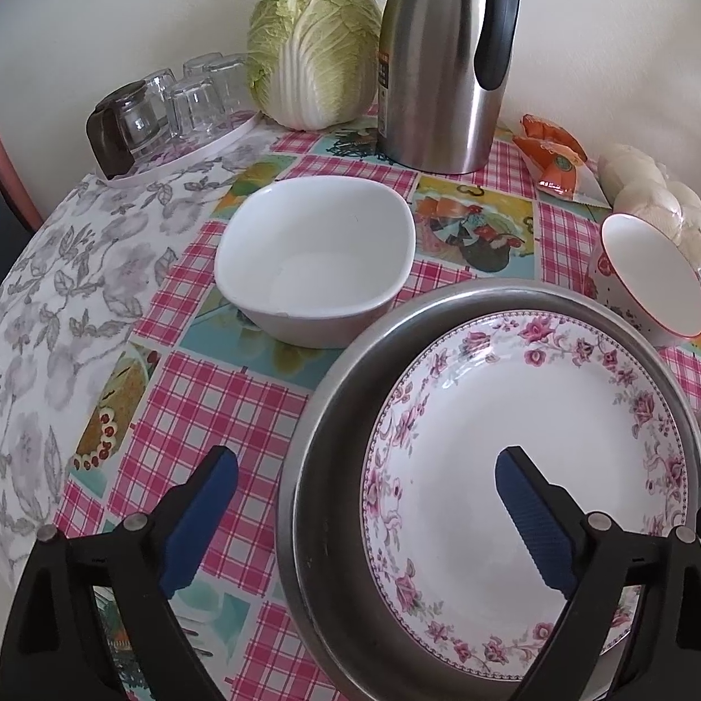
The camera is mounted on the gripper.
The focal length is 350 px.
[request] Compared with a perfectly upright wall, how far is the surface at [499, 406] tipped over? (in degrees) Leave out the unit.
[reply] 76
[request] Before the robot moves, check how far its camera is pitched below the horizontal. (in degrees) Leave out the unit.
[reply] 62
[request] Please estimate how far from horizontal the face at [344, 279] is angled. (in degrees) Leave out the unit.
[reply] 0
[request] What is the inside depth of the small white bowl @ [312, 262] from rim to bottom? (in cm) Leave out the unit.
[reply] 5.8
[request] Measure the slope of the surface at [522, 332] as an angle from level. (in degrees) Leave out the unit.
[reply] 54
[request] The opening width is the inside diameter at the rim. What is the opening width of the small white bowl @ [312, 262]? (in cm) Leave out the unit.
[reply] 10.4
